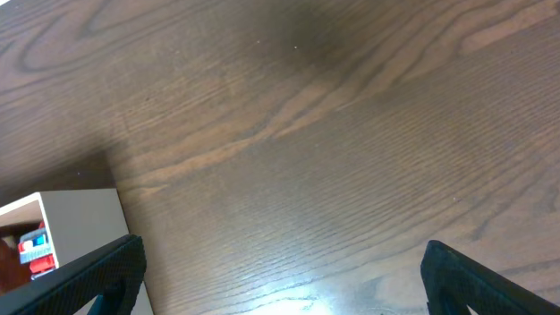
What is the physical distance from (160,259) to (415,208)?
0.970 ft

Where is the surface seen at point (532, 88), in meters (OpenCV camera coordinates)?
(0.262, -0.072, 0.298)

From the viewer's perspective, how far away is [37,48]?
0.401 metres

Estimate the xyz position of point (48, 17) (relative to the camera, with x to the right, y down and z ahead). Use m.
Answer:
(-0.326, -0.197, 0.403)

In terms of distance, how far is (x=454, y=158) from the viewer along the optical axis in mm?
304

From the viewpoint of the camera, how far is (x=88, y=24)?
1.284 ft

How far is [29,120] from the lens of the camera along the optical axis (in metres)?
0.393

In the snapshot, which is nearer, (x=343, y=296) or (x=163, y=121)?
(x=343, y=296)

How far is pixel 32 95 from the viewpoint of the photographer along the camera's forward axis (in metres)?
0.395

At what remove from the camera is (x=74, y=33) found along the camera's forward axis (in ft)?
1.291

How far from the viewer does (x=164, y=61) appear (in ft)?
1.208

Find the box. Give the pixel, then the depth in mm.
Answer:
(76, 218), 287 mm

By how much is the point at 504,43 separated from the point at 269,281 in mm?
361

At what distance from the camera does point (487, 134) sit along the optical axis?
0.986ft

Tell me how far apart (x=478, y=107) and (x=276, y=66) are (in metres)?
0.224

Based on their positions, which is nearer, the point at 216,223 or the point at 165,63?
the point at 216,223

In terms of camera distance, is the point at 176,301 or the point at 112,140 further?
the point at 112,140

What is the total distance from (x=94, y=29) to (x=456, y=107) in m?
0.465
